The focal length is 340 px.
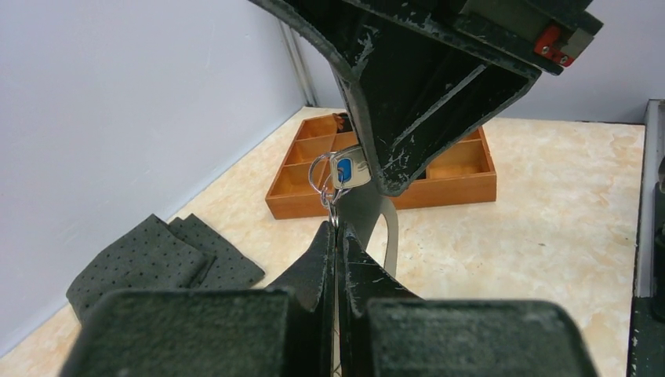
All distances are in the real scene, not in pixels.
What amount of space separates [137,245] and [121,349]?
0.58m

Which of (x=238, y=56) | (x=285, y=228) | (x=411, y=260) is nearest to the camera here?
(x=411, y=260)

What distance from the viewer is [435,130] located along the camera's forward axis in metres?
0.14

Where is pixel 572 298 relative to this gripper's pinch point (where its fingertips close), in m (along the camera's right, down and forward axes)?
(0.242, 0.094, 0.196)

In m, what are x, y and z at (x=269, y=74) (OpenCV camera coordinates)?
(-0.171, -0.284, 0.842)

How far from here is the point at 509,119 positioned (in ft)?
2.02

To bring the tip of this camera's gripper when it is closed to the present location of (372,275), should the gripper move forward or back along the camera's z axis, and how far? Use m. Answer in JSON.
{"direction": "back", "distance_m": 0.059}

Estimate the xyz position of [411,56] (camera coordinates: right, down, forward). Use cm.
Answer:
(2.4, -4.3, 10.9)

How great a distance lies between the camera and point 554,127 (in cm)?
56.7

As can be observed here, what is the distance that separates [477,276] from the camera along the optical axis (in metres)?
0.40

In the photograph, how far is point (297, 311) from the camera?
38mm

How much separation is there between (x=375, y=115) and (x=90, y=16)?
635mm

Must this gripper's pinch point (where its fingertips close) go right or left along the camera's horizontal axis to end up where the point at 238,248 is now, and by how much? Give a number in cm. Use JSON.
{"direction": "left", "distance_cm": 16.0}

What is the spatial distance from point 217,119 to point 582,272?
701mm

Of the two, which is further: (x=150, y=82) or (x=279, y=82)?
(x=279, y=82)

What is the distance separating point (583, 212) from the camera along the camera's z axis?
422mm

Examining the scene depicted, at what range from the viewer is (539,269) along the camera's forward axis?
1.244 ft

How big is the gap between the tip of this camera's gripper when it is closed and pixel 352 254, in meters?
0.04

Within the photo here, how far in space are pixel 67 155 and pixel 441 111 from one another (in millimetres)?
637

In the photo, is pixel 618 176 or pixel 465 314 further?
pixel 618 176

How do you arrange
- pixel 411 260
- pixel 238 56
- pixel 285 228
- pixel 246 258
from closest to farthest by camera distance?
pixel 411 260 → pixel 246 258 → pixel 285 228 → pixel 238 56

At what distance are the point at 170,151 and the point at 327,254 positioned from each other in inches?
26.35

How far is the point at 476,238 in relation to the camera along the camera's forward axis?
0.44m

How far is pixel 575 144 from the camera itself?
1.708ft

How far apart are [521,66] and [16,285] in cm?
72.3

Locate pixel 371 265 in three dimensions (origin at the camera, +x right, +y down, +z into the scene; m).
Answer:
(0.010, 0.022, 0.098)

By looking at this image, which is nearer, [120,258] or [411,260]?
[411,260]
